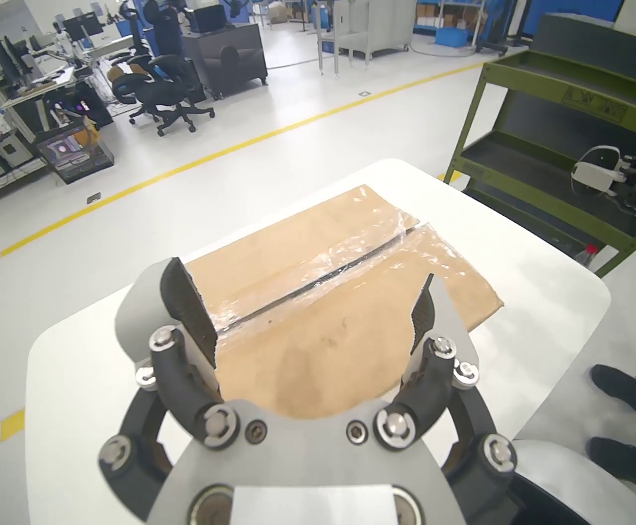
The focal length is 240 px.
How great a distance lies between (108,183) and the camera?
6.452 feet

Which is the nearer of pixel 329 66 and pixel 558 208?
pixel 558 208

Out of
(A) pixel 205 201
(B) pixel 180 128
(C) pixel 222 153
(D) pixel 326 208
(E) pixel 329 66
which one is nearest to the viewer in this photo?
(D) pixel 326 208

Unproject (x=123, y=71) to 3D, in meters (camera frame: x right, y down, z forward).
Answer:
(-2.922, -3.043, 3.424)

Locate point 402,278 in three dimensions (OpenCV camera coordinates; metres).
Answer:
(0.101, 0.014, 0.255)

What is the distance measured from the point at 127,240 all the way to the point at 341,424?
1883 mm

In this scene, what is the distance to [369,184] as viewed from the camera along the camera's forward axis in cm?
63.6

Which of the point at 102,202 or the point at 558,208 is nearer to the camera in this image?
the point at 558,208

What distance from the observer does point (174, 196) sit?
1751 mm

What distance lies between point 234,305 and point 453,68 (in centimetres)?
433.1

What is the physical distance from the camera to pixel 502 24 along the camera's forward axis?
2999 millimetres

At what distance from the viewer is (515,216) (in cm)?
115.2

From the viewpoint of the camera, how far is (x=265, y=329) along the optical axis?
9.73 inches

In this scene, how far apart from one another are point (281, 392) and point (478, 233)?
516mm

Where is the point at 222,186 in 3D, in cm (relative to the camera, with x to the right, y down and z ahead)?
(-65.0, -58.7, 176.8)

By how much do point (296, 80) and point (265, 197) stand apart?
256.8 cm

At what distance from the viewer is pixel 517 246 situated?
18.37 inches

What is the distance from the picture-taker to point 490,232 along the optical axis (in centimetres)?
49.6

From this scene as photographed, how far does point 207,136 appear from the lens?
232.5cm

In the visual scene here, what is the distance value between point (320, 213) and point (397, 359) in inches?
8.25

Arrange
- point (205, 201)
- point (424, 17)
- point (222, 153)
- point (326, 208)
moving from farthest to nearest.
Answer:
1. point (424, 17)
2. point (222, 153)
3. point (205, 201)
4. point (326, 208)

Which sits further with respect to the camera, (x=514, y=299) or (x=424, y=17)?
(x=424, y=17)

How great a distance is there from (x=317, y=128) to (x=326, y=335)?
2.397 m
